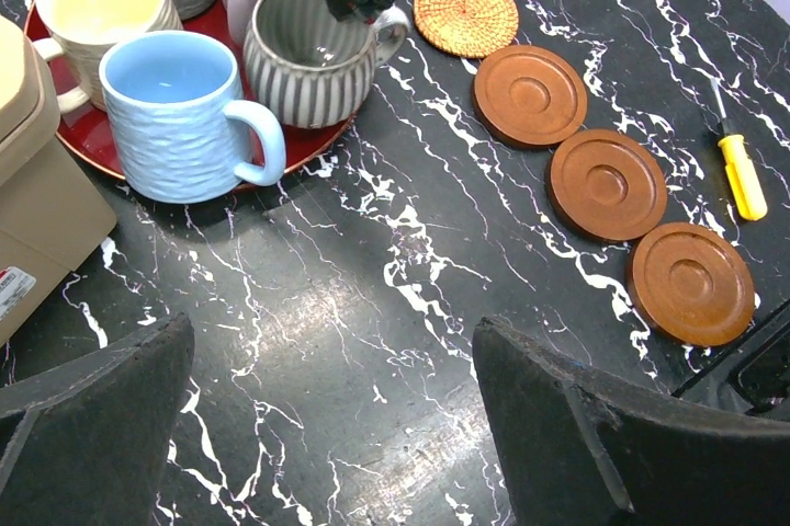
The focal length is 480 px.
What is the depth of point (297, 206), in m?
0.404
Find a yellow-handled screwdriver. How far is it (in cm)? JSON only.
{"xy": [740, 169], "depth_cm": 43.5}
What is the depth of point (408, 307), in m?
0.388
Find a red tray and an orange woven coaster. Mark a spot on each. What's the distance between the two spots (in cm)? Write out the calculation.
Red tray: at (85, 132), depth: about 40.3 cm
Orange woven coaster: at (469, 27), depth: about 46.6 cm
Difference across the image: about 36.6 cm
Depth difference = 46.6 - 40.3 = 6.3 cm
Total distance = sqrt(difference across the image^2 + depth difference^2) = sqrt(36.6^2 + 6.3^2) = 37.1 cm
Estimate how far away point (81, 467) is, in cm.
8.6
